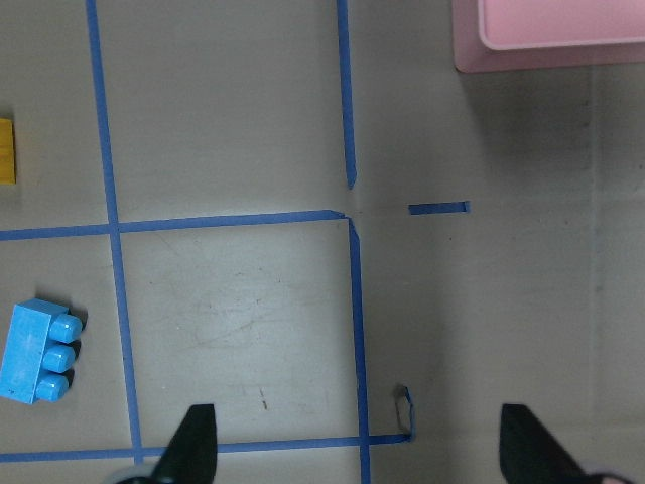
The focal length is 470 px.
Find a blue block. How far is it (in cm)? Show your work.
Location: (34, 362)
Edges: (28, 403), (51, 303)
Span in pixels = sqrt((51 - 28)^2 + (403 - 303)^2) = 103 px
Real span ≈ 10.0 cm
Depth = focal length * real span / span in pixels = 470 * 10.0 / 103 = 45.6 cm
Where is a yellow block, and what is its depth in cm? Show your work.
Location: (7, 158)
Edges: (8, 119), (8, 184)
Span in pixels = 184 - 119 = 65 px
Real span ≈ 6.2 cm
Depth = focal length * real span / span in pixels = 470 * 6.2 / 65 = 44.8 cm
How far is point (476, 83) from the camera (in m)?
0.451
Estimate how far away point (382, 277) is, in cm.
47.2
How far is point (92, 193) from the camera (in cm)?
46.6
